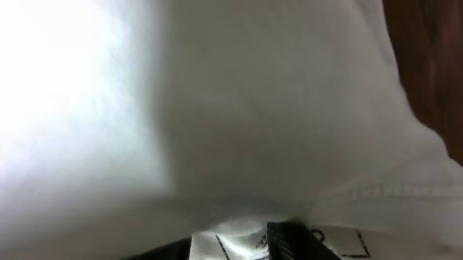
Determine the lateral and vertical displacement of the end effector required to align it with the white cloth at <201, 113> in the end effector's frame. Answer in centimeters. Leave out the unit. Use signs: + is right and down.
(-1.1, -3.9)
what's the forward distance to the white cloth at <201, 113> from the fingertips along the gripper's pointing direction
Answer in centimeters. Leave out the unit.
1.4
